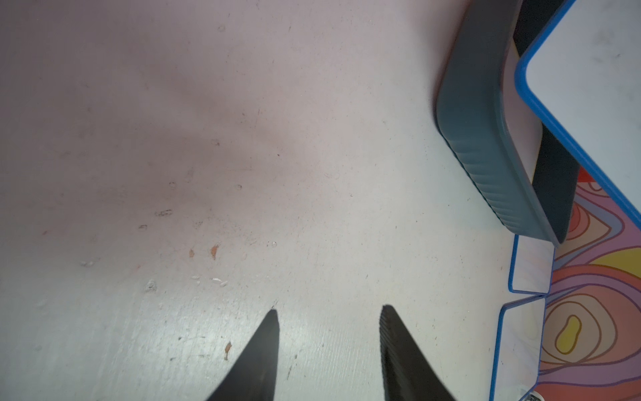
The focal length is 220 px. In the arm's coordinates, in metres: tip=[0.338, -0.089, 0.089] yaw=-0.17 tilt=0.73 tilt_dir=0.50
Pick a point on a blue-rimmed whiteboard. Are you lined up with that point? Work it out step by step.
Blue-rimmed whiteboard: at (577, 76)
Where the gripper would land if lowered vertically: (259, 272)
Gap right in the image ≈ 0.219 m
Gap up in the image ≈ 0.136 m
Image right, in the arm's axes = (cos(yaw), sin(yaw)) = (cos(-0.17), sin(-0.17)) = (0.986, -0.169)
Image up, in the arm's axes = (-sin(yaw), cos(yaw)) = (0.169, 0.986)
Move = gap right × image right + gap up × image up = 0.219 × (0.986, -0.169) + 0.136 × (0.169, 0.986) = (0.239, 0.097) m
Goal = tip + move = (0.338, -0.089) + (0.239, 0.097) = (0.577, 0.008) m
Length of the move = √(0.239² + 0.097²) = 0.258 m
Lined up (within 0.02 m)? 0.258 ≥ 0.02, so no
